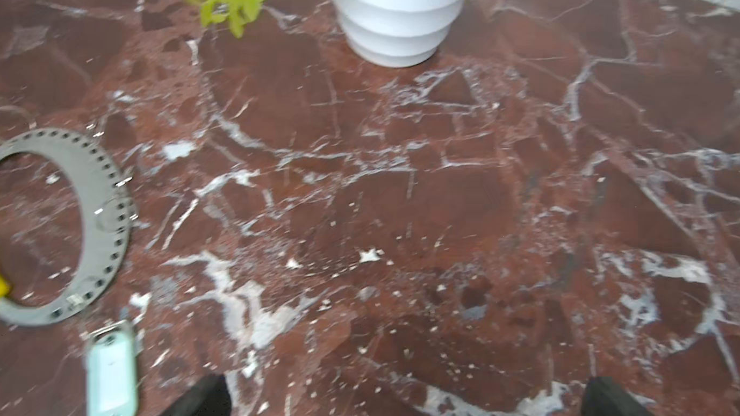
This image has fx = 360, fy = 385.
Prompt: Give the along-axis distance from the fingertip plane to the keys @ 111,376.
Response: approximately 7.2 cm

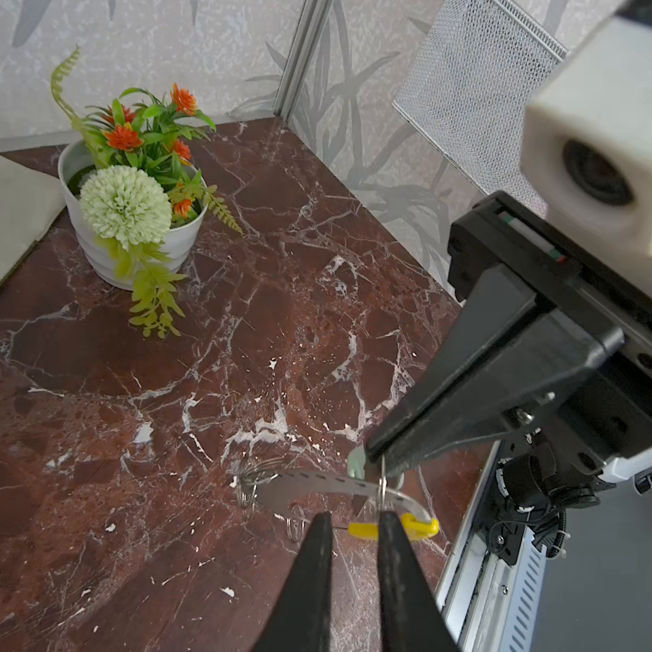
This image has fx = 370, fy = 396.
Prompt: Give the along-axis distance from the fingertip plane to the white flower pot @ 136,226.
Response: approximately 24.2 cm

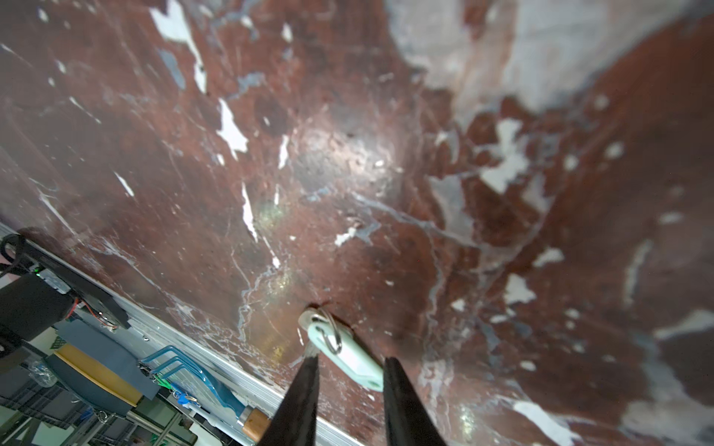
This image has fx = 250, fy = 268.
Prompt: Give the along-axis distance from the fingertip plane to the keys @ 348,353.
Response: approximately 1.2 cm

